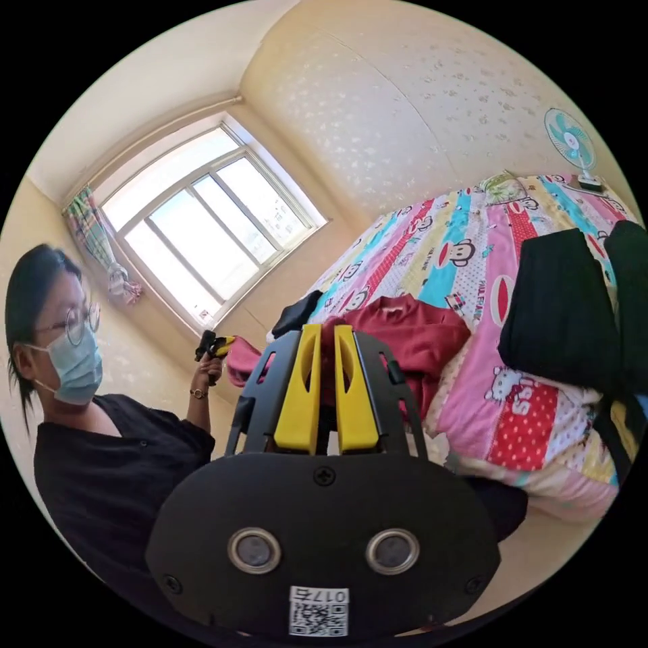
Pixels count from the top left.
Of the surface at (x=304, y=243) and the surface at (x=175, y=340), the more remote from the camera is the surface at (x=304, y=243).
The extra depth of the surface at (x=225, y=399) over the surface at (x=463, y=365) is 1.5 m.
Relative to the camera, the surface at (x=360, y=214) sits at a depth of 2.1 m.
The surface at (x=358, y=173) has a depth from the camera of 1.7 m.
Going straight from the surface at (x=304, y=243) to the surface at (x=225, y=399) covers 2.0 m.
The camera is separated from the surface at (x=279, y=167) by 1.8 m.
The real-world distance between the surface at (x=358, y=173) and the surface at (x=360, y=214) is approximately 0.6 m.
